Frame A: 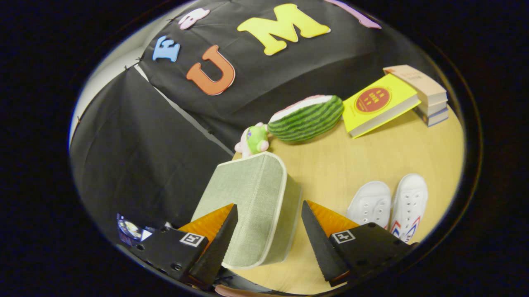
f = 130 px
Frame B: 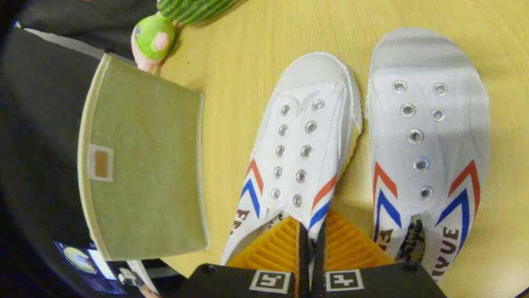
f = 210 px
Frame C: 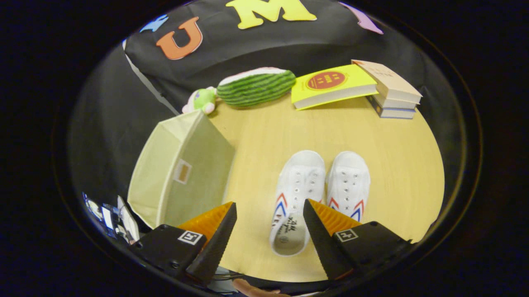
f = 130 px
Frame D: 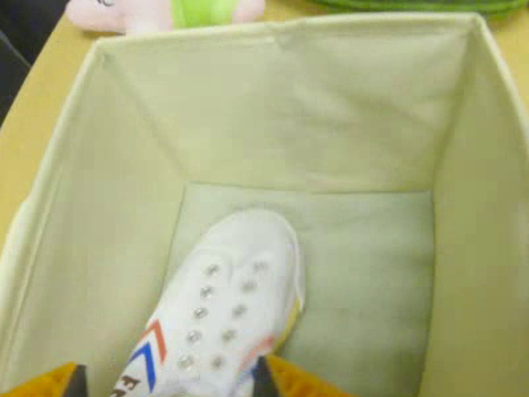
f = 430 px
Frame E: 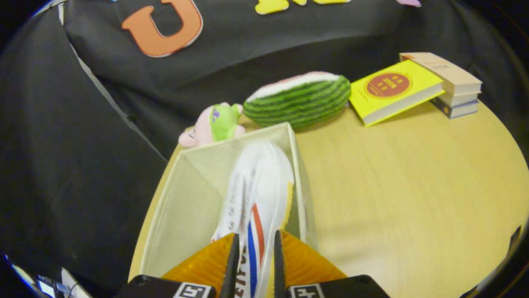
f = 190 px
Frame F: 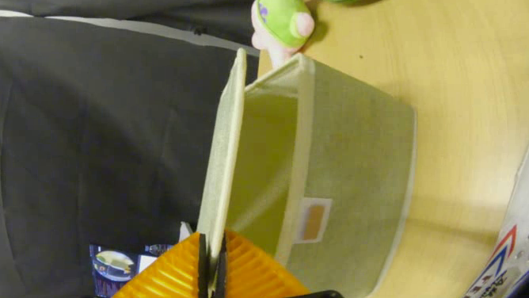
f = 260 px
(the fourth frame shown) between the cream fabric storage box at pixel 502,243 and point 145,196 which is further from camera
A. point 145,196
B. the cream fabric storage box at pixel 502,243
A
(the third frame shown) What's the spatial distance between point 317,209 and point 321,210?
0.005 metres.
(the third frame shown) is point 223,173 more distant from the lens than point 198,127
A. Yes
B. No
A
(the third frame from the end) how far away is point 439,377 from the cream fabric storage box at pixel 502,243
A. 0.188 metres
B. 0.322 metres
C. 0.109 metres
C
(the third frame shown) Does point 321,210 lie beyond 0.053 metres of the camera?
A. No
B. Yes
B
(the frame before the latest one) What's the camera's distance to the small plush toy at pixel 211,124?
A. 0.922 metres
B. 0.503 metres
B
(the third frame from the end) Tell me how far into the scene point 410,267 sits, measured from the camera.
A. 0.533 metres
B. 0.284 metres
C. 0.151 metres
B
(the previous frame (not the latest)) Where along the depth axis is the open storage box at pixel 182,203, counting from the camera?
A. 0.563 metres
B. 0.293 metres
B
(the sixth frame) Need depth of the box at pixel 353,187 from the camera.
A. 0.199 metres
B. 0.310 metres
A
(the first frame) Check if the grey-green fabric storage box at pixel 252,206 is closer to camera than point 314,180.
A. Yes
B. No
A
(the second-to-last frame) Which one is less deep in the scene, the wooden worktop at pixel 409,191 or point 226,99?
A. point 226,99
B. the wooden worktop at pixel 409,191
B
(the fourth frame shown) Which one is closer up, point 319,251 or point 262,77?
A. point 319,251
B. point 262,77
B
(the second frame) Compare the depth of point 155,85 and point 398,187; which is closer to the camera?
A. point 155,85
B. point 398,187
B
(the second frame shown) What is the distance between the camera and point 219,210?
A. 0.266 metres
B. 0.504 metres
A
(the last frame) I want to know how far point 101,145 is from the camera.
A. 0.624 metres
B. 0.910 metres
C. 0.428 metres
B
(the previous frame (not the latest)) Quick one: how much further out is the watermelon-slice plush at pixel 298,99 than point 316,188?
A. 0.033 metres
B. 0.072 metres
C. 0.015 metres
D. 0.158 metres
B
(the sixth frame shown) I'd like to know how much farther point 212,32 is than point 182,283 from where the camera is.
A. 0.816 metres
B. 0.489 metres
A
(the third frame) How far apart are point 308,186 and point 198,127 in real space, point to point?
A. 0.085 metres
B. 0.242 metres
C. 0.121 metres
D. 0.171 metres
B
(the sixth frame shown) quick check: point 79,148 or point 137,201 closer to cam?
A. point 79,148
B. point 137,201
A
